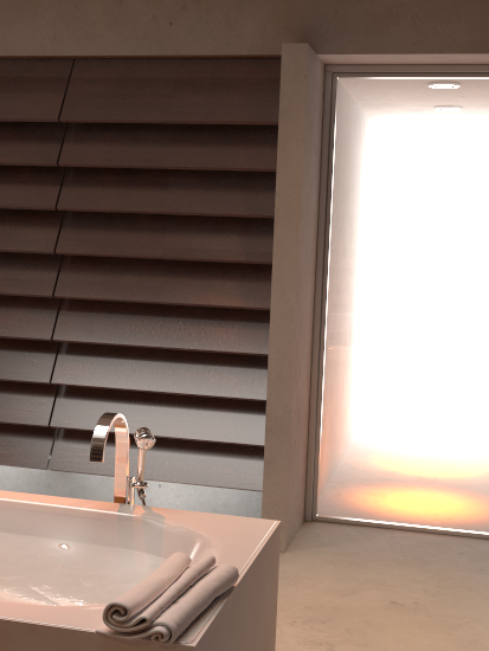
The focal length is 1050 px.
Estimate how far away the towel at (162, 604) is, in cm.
210.5
